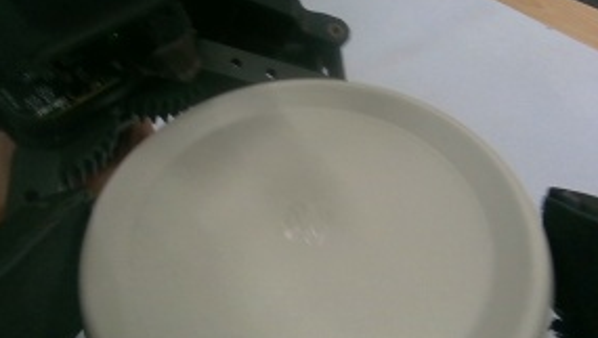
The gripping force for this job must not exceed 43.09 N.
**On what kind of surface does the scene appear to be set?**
The scene appears to be set on a plain, pale white surface with a brown edge visible in one corner.

**I want to know how far the lid at x=311, y=265 is from the camera. Report lengths in inches. Round it. Leave out the unit.**
3

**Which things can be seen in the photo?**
A round cream-coloured object, dark gripper parts with gear teeth, a pale surface

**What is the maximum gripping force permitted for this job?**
43.09 N

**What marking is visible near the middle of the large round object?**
A faint, shiny raised mark

